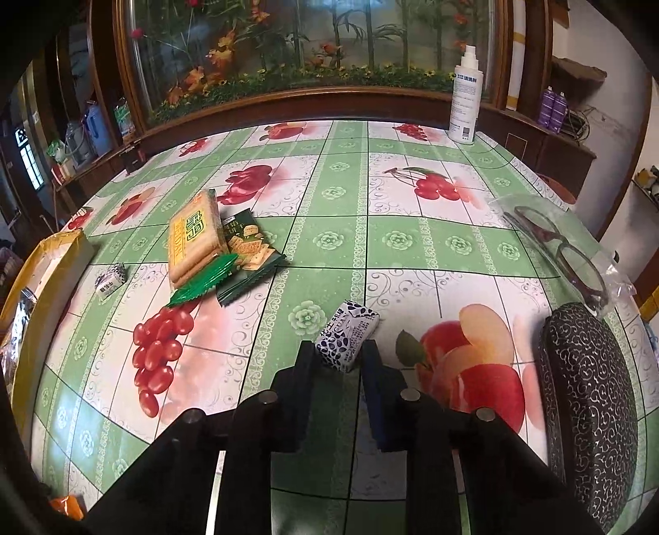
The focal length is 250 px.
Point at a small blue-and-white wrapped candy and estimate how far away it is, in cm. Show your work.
Position in the image: (348, 337)
Edges: (327, 364), (363, 305)
Span in pixels = sqrt((363 - 327)**2 + (364 - 305)**2) = 69 px
Real span ~ 3.5 cm
Depth = focal length * real span / span in pixels = 250 * 3.5 / 69 = 12.7 cm
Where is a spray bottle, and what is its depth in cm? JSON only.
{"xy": [463, 98], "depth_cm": 26.9}
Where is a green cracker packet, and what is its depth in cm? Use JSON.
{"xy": [250, 250], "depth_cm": 16.7}
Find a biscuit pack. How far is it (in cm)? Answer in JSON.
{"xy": [195, 238], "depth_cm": 15.4}
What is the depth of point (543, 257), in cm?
16.5
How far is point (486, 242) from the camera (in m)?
0.179
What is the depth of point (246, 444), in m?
0.056
